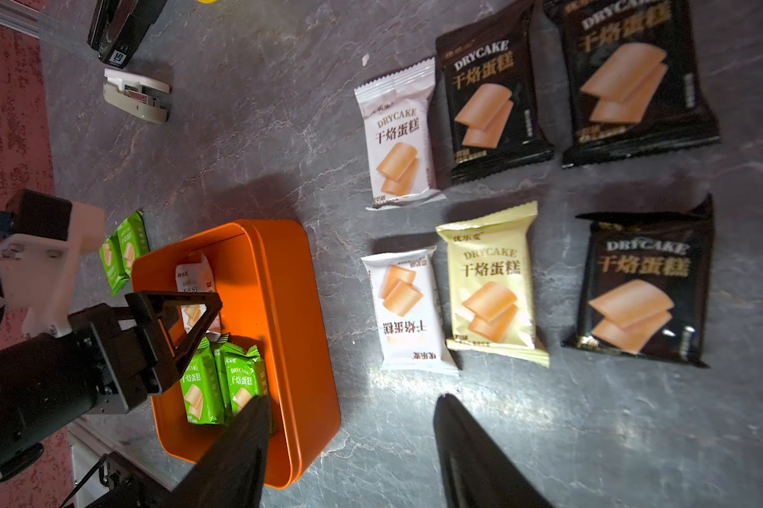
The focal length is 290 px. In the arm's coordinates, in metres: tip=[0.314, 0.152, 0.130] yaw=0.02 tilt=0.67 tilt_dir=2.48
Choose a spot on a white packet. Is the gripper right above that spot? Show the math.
White packet: at (400, 274)
Spot straight below the gripper: (437, 325)
Error right in the picture: about -0.025 m
Error up in the picture: about 0.030 m
Picture right, in the arm's axes = (cos(yaw), sin(yaw)) = (cos(0.02), sin(0.02)) = (1.000, 0.020)
Picture up, in the arm's axes = (-sin(yaw), cos(yaw)) = (-0.020, 1.000)
Move = error right * picture right + error up * picture up = -0.025 * (1.000, 0.020) + 0.030 * (-0.020, 1.000) = (-0.026, 0.029) m
Target = tip + move = (0.314, 0.152) + (-0.026, 0.029) = (0.288, 0.181) m
Length of the move = sqrt((-0.026)^2 + 0.029^2) = 0.039 m
Lined up (within 0.02 m)? 0.039 >= 0.02, so no
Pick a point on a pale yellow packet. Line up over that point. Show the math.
Pale yellow packet: at (488, 254)
Spot straight below the gripper: (437, 325)
Error right in the picture: about 0.029 m
Error up in the picture: about 0.044 m
Picture right, in the arm's axes = (cos(yaw), sin(yaw)) = (cos(0.02), sin(0.02)) = (1.000, 0.020)
Picture up, in the arm's axes = (-sin(yaw), cos(yaw)) = (-0.020, 1.000)
Move = error right * picture right + error up * picture up = 0.029 * (1.000, 0.020) + 0.044 * (-0.020, 1.000) = (0.028, 0.045) m
Target = tip + move = (0.314, 0.152) + (0.028, 0.045) = (0.342, 0.197) m
Length of the move = sqrt(0.028^2 + 0.045^2) = 0.053 m
Lined up before the move (within 0.02 m)? 0.053 >= 0.02, so no
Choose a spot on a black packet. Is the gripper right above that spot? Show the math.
Black packet: at (483, 52)
Spot straight below the gripper: (437, 325)
Error right in the picture: about 0.023 m
Error up in the picture: about 0.151 m
Picture right, in the arm's axes = (cos(yaw), sin(yaw)) = (cos(0.02), sin(0.02)) = (1.000, 0.020)
Picture up, in the arm's axes = (-sin(yaw), cos(yaw)) = (-0.020, 1.000)
Move = error right * picture right + error up * picture up = 0.023 * (1.000, 0.020) + 0.151 * (-0.020, 1.000) = (0.020, 0.151) m
Target = tip + move = (0.314, 0.152) + (0.020, 0.151) = (0.334, 0.303) m
Length of the move = sqrt(0.020^2 + 0.151^2) = 0.152 m
Lined up (within 0.02 m)? 0.152 >= 0.02, so no
